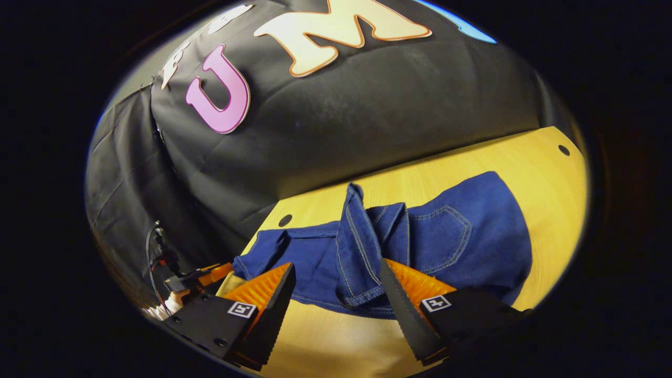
### Identify the one closer to the camera: the point at (390, 188) or the point at (346, 315).
The point at (346, 315).

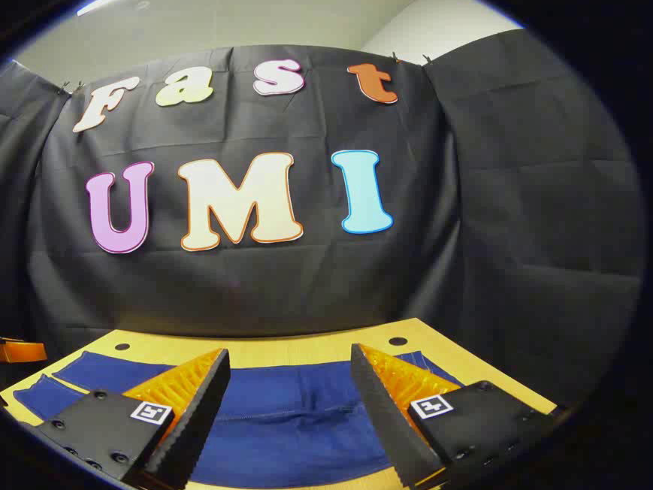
### Identify the one closer to the camera: the point at (418, 303) or the point at (147, 189).
The point at (147, 189).

